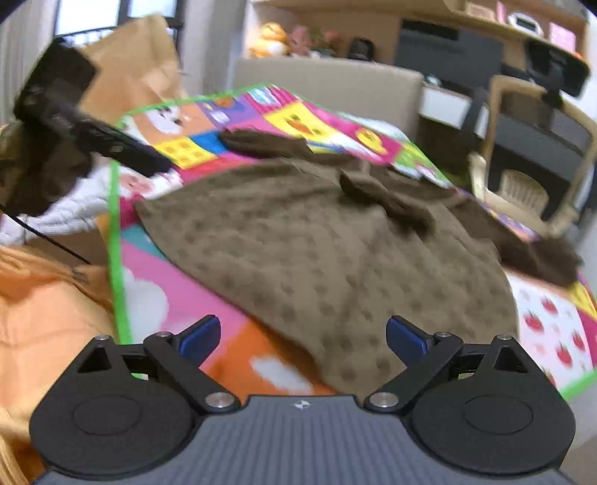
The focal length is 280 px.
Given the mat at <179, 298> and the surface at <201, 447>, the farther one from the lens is the mat at <179, 298>.
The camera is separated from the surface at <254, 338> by 183 mm.
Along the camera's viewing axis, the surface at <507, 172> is 787 mm out.
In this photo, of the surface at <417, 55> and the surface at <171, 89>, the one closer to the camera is the surface at <171, 89>.
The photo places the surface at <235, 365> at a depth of 163 mm.
